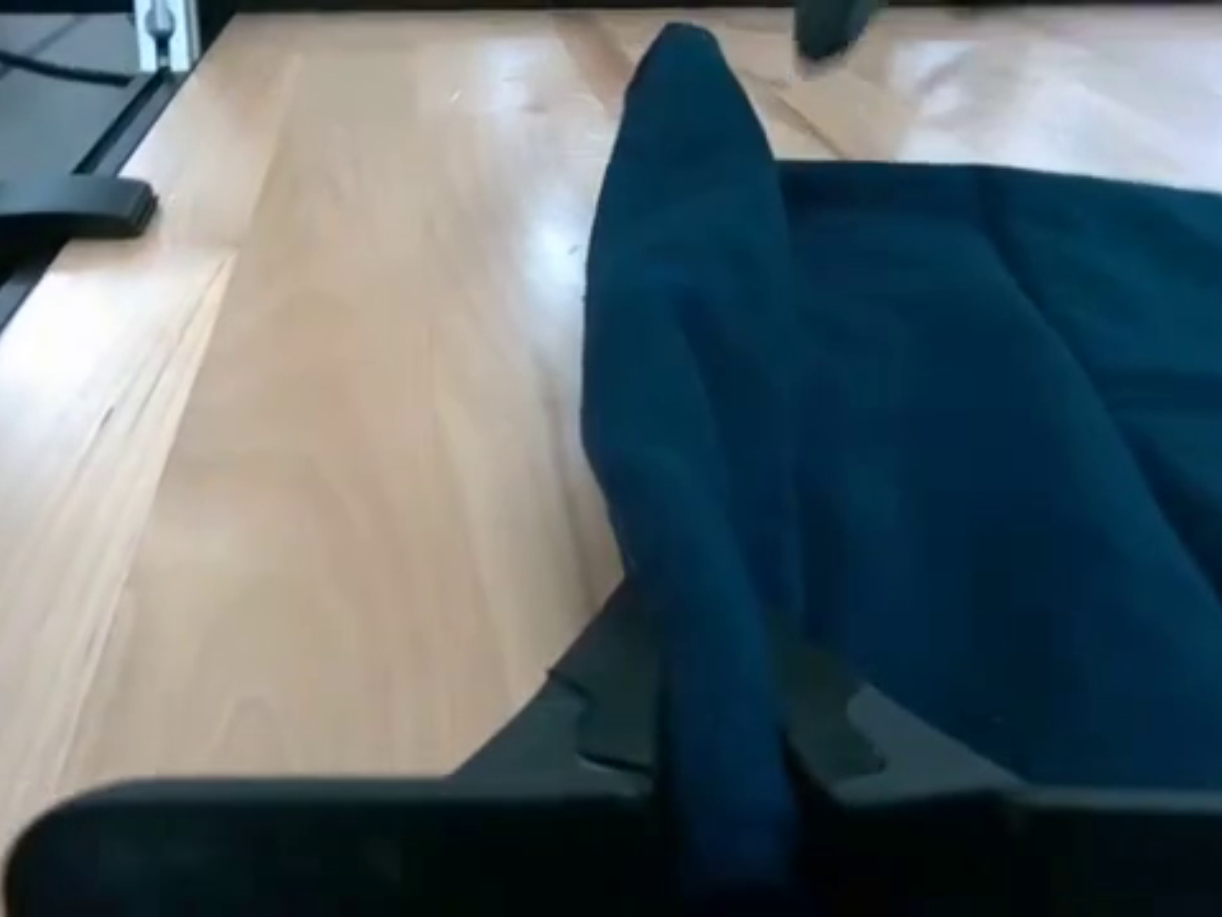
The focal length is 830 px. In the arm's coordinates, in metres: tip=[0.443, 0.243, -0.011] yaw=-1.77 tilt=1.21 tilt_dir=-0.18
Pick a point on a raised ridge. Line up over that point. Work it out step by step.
Raised ridge: pixel (683, 304)
Where the gripper would land: (687, 601)
Offset right in the image ≈ 0.003 m
Offset up in the image ≈ 0.062 m
Image right, in the arm's axes = (cos(yaw), sin(yaw)) = (cos(-1.77), sin(-1.77)) = (-0.198, -0.980)
Image up, in the arm's axes = (-sin(yaw), cos(yaw)) = (0.980, -0.198)
Move = offset right * image right + offset up * image up = 0.003 * (-0.198, -0.980) + 0.062 * (0.980, -0.198) = (0.060, -0.015) m
Target = tip + move = (0.443, 0.243) + (0.060, -0.015) = (0.503, 0.228) m
Distance to move = sqrt(0.060^2 + (-0.015)^2) = 0.062 m
Lined up to begin with (within 0.02 m)? 0.062 >= 0.02, so no
